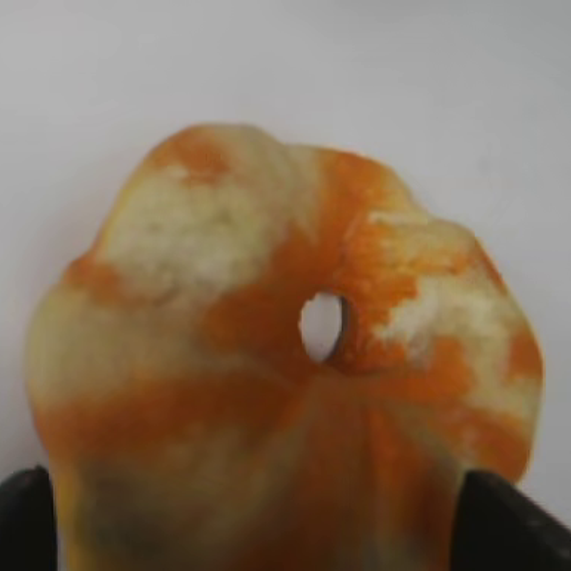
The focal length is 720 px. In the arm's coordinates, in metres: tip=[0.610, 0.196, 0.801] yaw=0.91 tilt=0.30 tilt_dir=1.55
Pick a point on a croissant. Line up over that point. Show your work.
Croissant: at (283, 400)
Spot straight below the gripper: (255, 530)
Error right in the picture ≈ 0.004 m
Error up in the picture ≈ 0.023 m
Picture right, in the arm's axes = (cos(yaw), sin(yaw)) = (cos(0.91), sin(0.91)) = (0.614, 0.790)
Picture up, in the arm's axes = (-sin(yaw), cos(yaw)) = (-0.790, 0.614)
Move = error right × picture right + error up × picture up = 0.004 × (0.614, 0.790) + 0.023 × (-0.790, 0.614) = (-0.016, 0.017) m
Goal = tip + move = (0.610, 0.196) + (-0.016, 0.017) = (0.594, 0.213) m
Distance to move = √((-0.016)² + 0.017²) = 0.023 m
Lined up already (within 0.02 m)? 0.023 ≥ 0.02, so no
